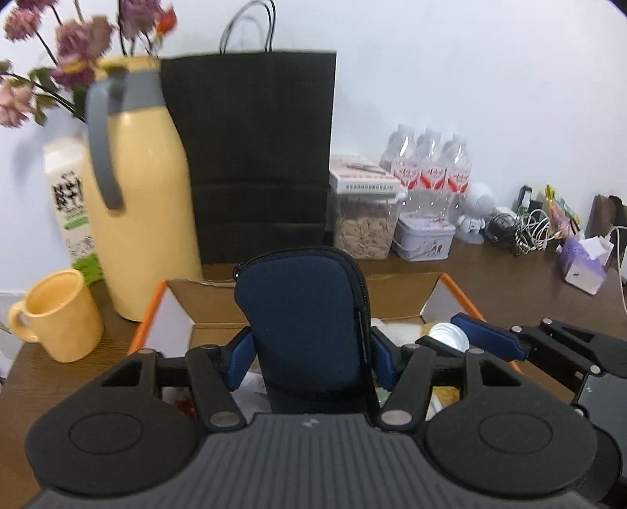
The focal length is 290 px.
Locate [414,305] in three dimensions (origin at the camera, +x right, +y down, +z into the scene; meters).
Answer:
(0.130, 0.055, 0.348)

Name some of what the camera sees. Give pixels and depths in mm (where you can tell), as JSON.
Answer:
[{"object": "black paper bag", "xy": [255, 157], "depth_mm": 390}, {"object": "open cardboard box", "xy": [204, 302], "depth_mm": 297}, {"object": "brown table", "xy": [490, 282], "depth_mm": 445}, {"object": "navy zippered pouch", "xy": [306, 325], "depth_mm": 122}, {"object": "yellow mug", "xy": [59, 313]}, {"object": "pale tin", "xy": [423, 235], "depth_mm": 468}]

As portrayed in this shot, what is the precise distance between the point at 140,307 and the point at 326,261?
290 mm

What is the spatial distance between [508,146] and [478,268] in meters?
0.33

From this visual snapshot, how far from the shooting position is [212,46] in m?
0.37

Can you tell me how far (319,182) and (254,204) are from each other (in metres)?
0.10

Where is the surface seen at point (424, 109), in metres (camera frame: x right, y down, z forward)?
(0.220, -0.297, 0.483)

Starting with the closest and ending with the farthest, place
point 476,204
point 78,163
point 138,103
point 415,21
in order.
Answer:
point 138,103
point 78,163
point 415,21
point 476,204

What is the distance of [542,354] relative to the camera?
0.12m

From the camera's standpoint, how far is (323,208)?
433 mm

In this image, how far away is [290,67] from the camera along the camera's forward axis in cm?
32.7

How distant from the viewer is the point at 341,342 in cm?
12.0

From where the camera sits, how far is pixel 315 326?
4.76 inches

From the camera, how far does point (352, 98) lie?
46.1 centimetres

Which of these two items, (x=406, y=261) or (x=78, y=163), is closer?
(x=78, y=163)

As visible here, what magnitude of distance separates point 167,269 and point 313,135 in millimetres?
257

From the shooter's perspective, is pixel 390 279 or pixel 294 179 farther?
pixel 294 179

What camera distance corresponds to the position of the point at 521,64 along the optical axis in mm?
432
